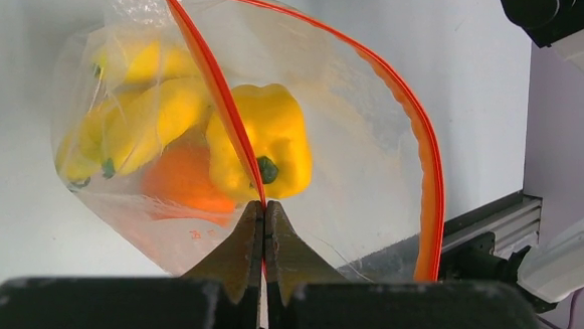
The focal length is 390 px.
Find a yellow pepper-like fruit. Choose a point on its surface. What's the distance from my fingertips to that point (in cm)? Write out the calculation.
Where the fingertips would meet: pixel (263, 210), depth ≈ 14.9 cm
Yellow pepper-like fruit: pixel (172, 105), depth ≈ 26.0 cm
Ahead = object depth - fingertip depth = 26.0 - 14.9 = 11.1 cm
Right of the fingertips ≈ -6.2 cm
Down from the fingertips ≈ -5.6 cm
Straight-line distance = √(ahead² + right² + down²) = √(11.1² + (-6.2)² + (-5.6)²) = 13.9 cm
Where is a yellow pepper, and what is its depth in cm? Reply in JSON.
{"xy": [270, 112], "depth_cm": 27.9}
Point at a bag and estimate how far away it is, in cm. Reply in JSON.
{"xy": [181, 127], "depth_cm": 26.0}
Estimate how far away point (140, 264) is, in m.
0.35
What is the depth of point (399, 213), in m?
0.57
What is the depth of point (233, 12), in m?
0.39
